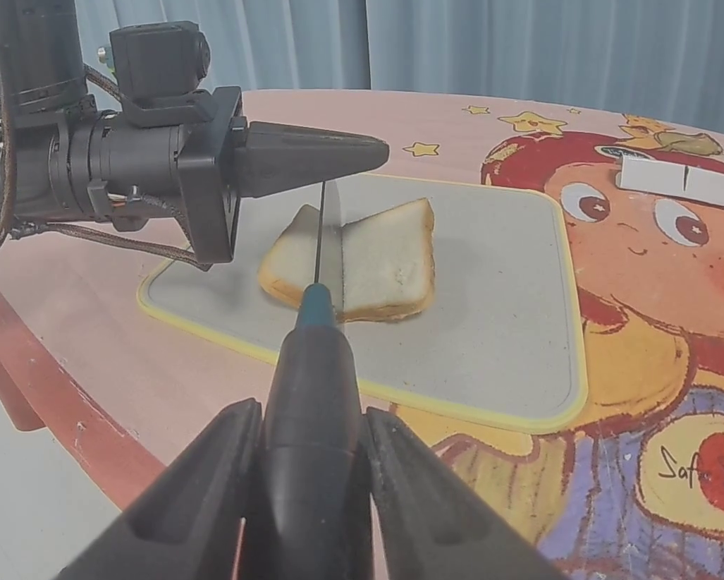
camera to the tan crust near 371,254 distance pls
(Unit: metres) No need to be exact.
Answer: The depth of the tan crust near 371,254 is 0.21 meters.
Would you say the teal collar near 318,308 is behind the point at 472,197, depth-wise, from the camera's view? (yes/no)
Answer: No.
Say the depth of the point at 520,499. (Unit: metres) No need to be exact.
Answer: The camera sees the point at 520,499 at a depth of 0.13 meters.
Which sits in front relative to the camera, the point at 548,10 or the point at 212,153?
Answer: Of the point at 548,10 and the point at 212,153, nearest the camera position is the point at 212,153.
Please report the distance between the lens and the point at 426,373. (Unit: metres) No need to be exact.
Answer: The estimated depth of the point at 426,373 from the camera is 0.17 meters.
